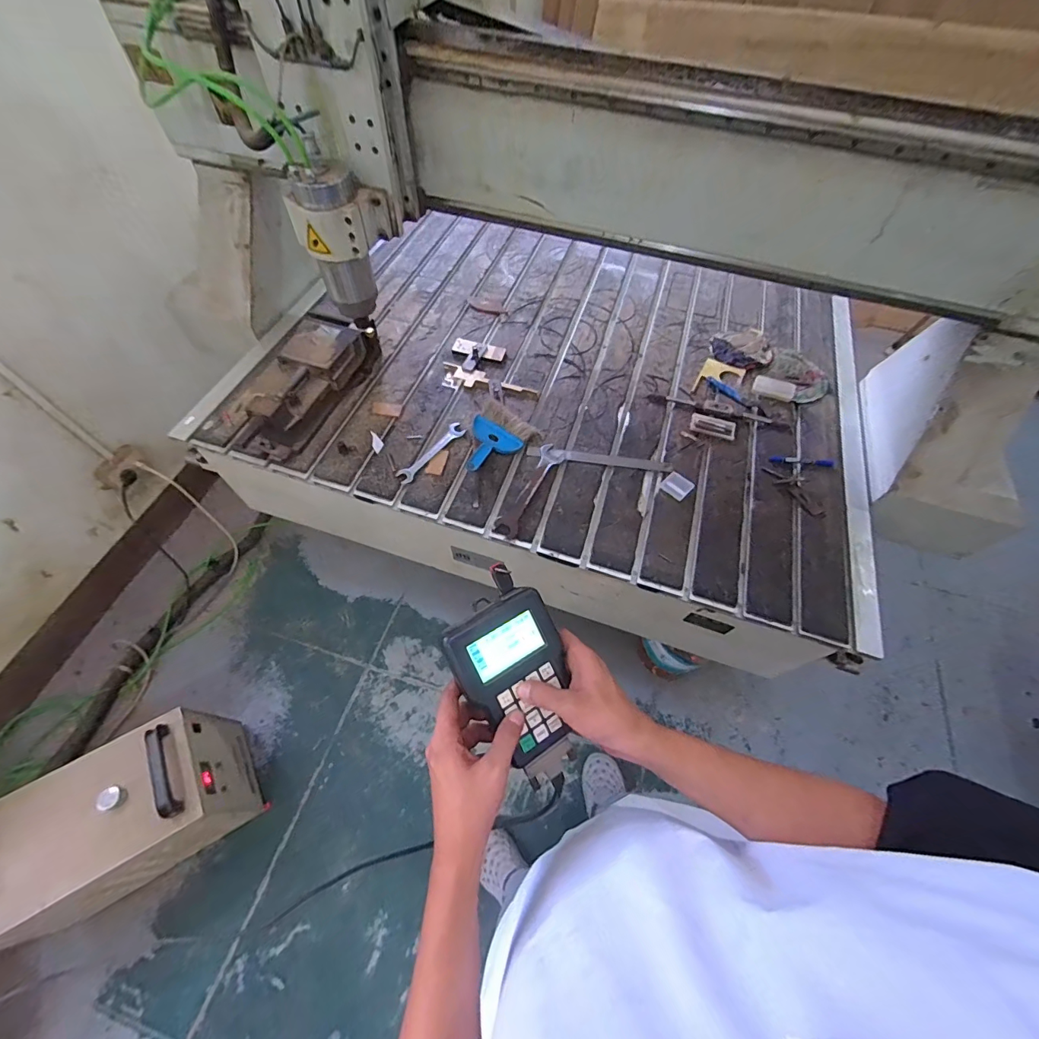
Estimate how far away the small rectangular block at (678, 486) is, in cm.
95.4
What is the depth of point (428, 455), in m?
0.980
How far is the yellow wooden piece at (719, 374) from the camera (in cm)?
112.2
